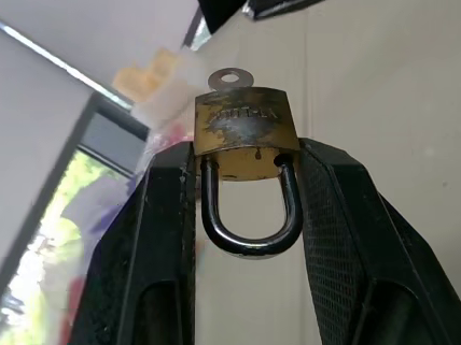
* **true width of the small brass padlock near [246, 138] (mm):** 22
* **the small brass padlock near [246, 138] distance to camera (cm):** 9.4
